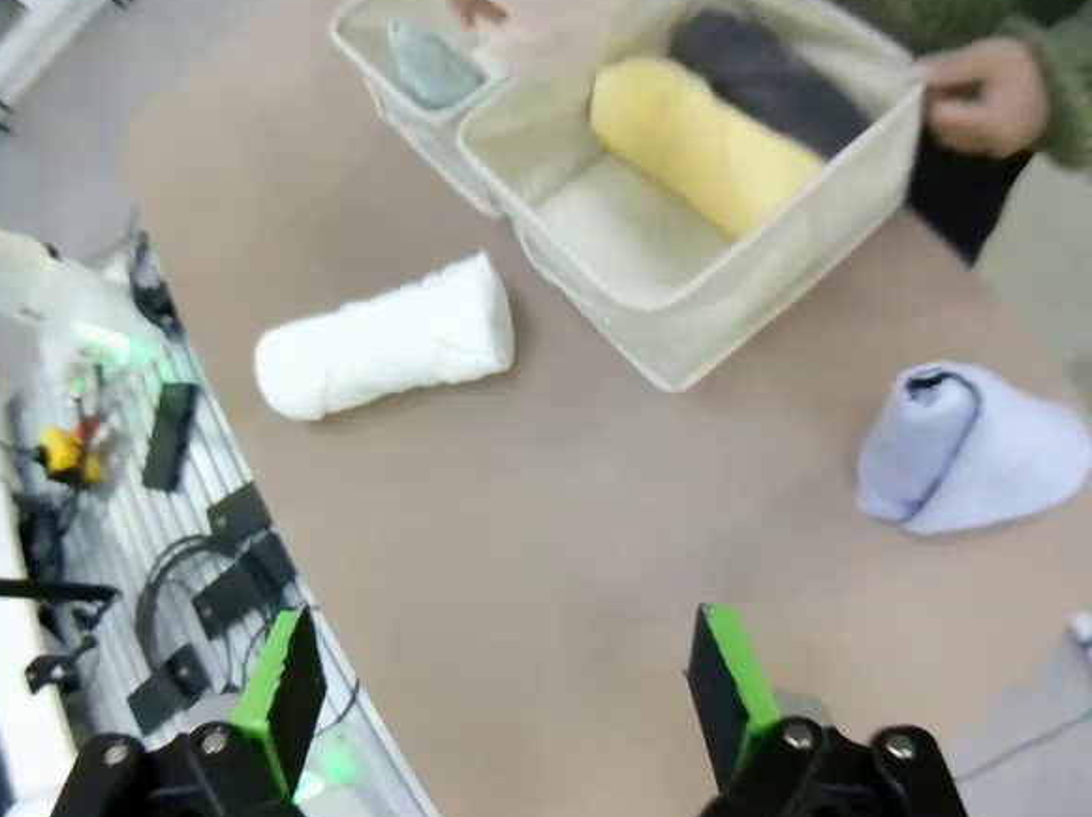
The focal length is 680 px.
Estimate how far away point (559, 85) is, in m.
0.472
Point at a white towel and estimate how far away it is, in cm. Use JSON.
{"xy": [438, 329], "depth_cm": 49.5}
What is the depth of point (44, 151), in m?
2.635
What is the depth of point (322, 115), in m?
0.707
